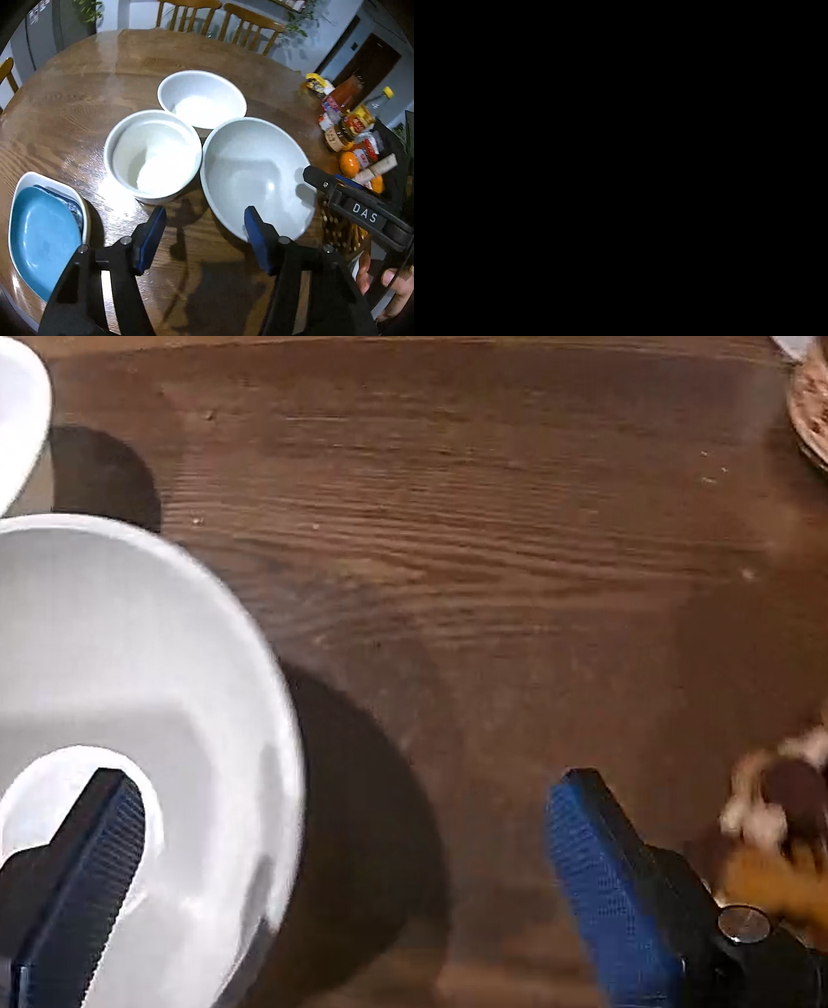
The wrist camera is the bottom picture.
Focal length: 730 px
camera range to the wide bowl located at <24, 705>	183mm
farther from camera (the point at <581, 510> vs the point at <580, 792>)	the point at <581, 510>
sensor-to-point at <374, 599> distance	213mm
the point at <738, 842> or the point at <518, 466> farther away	the point at <518, 466>
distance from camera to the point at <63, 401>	247mm
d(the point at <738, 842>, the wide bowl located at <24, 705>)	191mm
